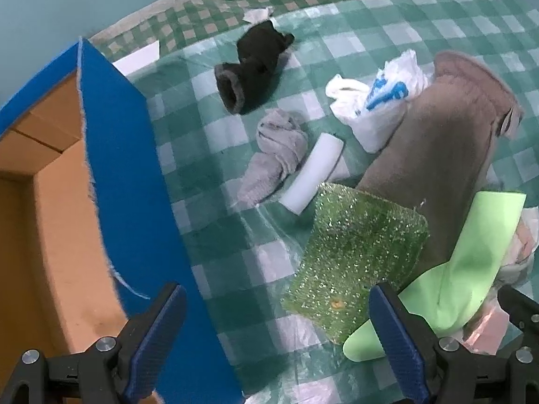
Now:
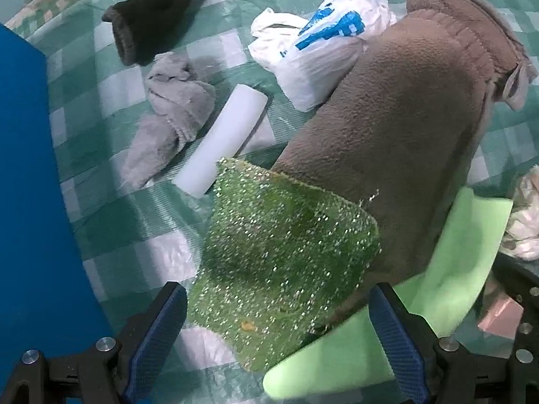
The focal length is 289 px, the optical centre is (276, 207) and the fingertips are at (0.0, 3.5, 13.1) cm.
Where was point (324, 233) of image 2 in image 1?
[393, 229]
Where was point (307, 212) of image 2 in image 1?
[382, 216]
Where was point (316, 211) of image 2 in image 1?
[387, 215]
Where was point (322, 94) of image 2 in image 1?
[384, 140]
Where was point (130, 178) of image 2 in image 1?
[246, 198]
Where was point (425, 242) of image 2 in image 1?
[453, 239]
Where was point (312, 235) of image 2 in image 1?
[385, 231]
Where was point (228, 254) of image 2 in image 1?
[328, 248]
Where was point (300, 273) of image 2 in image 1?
[378, 258]
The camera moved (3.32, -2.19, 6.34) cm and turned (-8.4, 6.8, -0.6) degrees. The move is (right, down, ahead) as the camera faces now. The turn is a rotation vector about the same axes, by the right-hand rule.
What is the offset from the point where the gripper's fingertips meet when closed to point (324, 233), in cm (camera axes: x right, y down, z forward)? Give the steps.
Same point in image 1: (393, 229)
Lens distortion: small
With the camera's turn undone = (393, 229) rotated by (8.4, -6.8, 0.6) degrees = (355, 187)
Disparity in y = 187 - 233 = -46 px
Pixels from centre = 187 - 207 = -20 px
Depth = (focal length · move down - pixels from centre · move ahead) / disparity = (289 · (-2.19) - (-20) · 6.34) / (-46) = (-632.91 - (-126.8)) / (-46) = -506.11 / (-46) = 11.0 cm
Right of the camera = (x - centre x) · depth / focal length = (324 - 276) · 11.0 / 289 = 1.8 cm
Down from the camera = (y - centre y) · depth / focal length = (233 - 207) · 11.0 / 289 = 1.0 cm
From the fingertips = (right, down, depth) - fingertips = (1.8, 1.0, 11.0) - (0.0, 3.5, 13.1) = (1.8, -2.5, -2.1) cm
Is that point where the fingertips would close? no
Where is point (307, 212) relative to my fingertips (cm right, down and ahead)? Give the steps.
Same point in image 1: (382, 216)
Lens distortion: too large to triangulate
Estimated depth ≈ 11.5 cm
Right of the camera = (x - centre x) · depth / focal length = (307 - 276) · 11.5 / 289 = 1.2 cm
Down from the camera = (y - centre y) · depth / focal length = (212 - 207) · 11.5 / 289 = 0.2 cm
From the fingertips = (right, down, depth) - fingertips = (1.2, 0.2, 11.5) - (0.0, 3.5, 13.1) = (1.2, -3.3, -1.6) cm
Is that point where the fingertips would close? no
